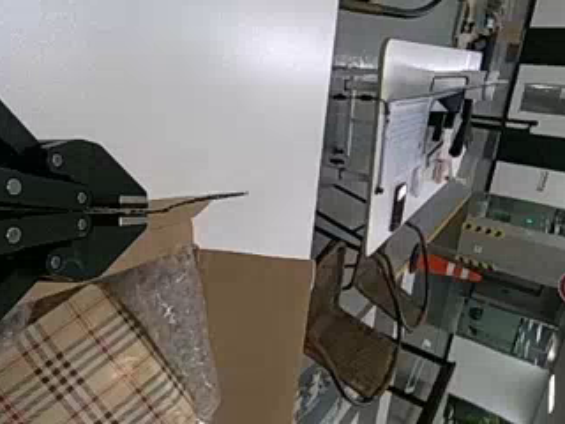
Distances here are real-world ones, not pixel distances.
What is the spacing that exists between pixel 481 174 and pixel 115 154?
980.7cm

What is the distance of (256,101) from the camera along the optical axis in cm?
40.1

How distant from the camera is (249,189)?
1.411ft

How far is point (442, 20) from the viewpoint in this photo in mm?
3502

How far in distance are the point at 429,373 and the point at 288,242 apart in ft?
23.745

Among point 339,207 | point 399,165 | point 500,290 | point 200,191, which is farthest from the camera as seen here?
point 500,290

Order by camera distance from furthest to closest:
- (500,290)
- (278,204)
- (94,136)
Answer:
(500,290), (278,204), (94,136)

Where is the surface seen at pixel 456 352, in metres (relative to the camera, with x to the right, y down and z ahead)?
(4.032, 3.258, 8.636)

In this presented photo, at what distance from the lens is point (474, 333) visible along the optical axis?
8.958 m

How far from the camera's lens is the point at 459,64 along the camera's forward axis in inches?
58.54

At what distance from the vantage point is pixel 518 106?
8381 mm

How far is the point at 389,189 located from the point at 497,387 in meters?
9.166

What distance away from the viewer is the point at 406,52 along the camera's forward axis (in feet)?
3.343

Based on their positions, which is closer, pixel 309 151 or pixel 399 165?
pixel 309 151

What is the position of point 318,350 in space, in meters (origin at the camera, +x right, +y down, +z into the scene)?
(0.128, 0.484, 1.329)

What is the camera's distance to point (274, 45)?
400 millimetres

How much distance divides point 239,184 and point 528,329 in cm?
1016.6

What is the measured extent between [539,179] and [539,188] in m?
0.203

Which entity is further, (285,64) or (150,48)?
(285,64)

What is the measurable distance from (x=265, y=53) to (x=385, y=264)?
1.439m

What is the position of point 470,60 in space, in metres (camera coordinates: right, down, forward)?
(0.819, -0.659, 1.614)

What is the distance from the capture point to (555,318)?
27.826 feet

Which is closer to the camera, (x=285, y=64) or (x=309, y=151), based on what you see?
(x=285, y=64)
